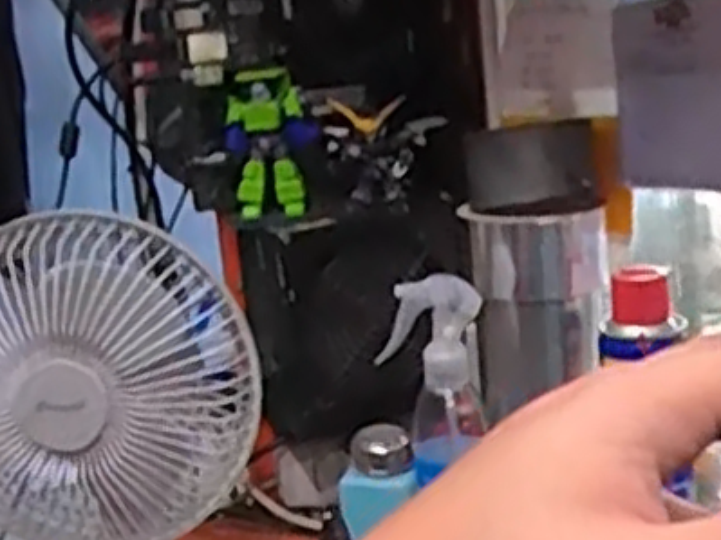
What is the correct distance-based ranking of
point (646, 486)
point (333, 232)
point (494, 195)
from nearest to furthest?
point (646, 486)
point (494, 195)
point (333, 232)

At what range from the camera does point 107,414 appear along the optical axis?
62.0 cm

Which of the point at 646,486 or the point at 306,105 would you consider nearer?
the point at 646,486

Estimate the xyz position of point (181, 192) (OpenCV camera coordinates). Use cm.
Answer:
(-14.0, -6.1, 89.2)

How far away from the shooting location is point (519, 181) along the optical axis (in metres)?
0.691

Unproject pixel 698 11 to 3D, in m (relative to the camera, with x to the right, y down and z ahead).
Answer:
(0.190, -0.145, 0.647)

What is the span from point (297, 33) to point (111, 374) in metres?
0.314

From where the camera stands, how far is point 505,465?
0.281m

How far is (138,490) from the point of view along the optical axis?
25.22 inches

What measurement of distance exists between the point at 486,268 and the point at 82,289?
10.11 inches

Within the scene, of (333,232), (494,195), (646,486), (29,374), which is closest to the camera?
(646,486)

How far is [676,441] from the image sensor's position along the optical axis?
284 millimetres

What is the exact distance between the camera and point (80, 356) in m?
0.627

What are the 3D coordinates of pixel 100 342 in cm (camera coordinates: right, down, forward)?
(-14.6, 4.1, 63.6)

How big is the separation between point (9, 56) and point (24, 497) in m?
0.727

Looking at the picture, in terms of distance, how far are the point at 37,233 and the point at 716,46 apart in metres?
0.396

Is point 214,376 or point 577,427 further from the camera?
point 214,376

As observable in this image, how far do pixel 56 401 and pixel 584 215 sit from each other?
33.1 cm

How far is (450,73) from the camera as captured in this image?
0.855m

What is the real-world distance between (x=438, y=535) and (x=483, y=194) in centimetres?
44.8

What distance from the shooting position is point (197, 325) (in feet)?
2.114

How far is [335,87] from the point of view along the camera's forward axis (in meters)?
0.866

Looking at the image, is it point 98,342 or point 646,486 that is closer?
point 646,486
